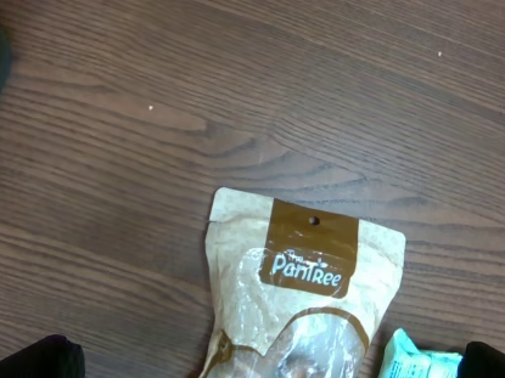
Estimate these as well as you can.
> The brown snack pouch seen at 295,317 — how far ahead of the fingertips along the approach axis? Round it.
15 cm
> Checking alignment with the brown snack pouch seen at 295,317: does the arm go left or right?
right
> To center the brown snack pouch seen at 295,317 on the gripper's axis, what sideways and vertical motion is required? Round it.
right 2 cm, down 12 cm
